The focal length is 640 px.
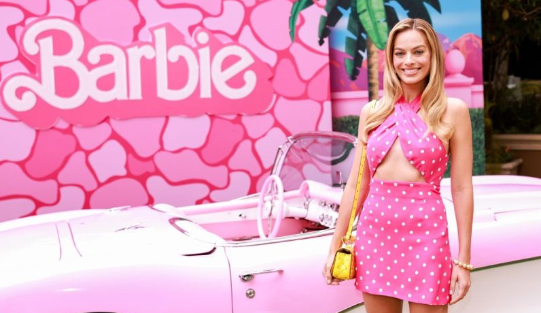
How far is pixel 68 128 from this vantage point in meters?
5.21

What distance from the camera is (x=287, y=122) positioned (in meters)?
5.85

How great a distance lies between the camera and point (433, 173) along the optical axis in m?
2.17

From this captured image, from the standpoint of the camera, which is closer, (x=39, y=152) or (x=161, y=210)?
(x=161, y=210)

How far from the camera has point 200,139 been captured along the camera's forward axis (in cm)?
560

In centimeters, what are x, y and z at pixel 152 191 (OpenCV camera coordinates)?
(-101, 30, 549)

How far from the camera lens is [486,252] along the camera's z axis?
9.56 ft

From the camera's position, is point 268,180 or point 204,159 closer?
point 268,180

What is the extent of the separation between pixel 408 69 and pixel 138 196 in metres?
3.69

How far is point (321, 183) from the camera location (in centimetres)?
371

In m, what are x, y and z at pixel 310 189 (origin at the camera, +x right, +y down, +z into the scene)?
(0.23, 0.19, 3.63)

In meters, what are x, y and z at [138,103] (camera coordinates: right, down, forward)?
(-1.10, -0.44, 5.35)

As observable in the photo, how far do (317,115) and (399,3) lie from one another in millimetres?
1364

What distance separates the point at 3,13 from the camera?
196 inches

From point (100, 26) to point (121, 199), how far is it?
4.71 feet

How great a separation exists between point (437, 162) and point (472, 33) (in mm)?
4756

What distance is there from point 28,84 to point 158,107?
1039 mm

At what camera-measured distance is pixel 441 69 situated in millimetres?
2182

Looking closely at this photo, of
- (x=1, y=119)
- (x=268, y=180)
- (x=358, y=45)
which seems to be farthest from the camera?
(x=358, y=45)

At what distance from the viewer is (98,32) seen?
17.1 ft

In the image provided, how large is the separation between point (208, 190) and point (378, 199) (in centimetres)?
357

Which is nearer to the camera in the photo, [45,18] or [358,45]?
[45,18]

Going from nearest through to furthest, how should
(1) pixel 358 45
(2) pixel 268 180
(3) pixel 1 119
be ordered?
(2) pixel 268 180, (3) pixel 1 119, (1) pixel 358 45
